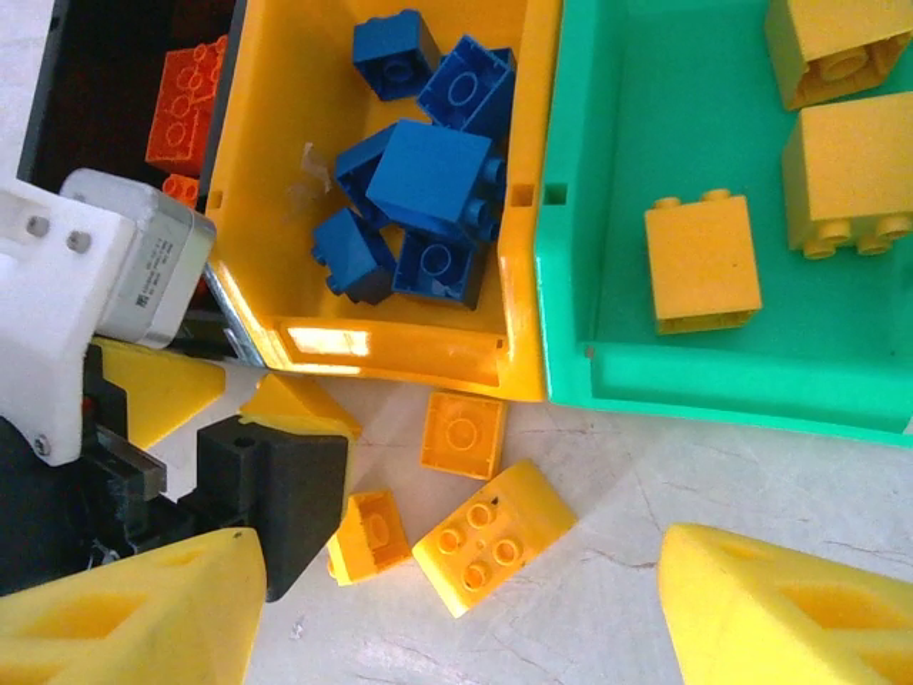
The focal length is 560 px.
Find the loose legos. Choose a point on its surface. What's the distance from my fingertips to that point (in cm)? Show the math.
Where the fingertips would meet: pixel (458, 555), depth ≈ 9.3 cm
Loose legos: pixel (492, 535), depth ≈ 20.9 cm
Forward = object depth − fingertip depth = 20.9 − 9.3 = 11.6 cm
Right of the fingertips ≈ 1.5 cm
Down from the fingertips ≈ 3.6 cm
Total distance = √(forward² + right² + down²) = √(11.6² + 1.5² + 3.6²) = 12.2 cm
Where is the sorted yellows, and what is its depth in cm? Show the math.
Location: (702, 264)
Edge pixels: (693, 202), (711, 329)
Apparent span = √((711 − 693)² + (329 − 202)²) = 128 px
Real span ≈ 4.5 cm
Distance = focal length × real span ÷ apparent span = 560 × 4.5 ÷ 128 = 19.7 cm
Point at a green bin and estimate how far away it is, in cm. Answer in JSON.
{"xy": [713, 393], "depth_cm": 17.4}
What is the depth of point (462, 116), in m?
0.211
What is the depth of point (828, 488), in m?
0.190
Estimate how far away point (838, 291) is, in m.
0.195
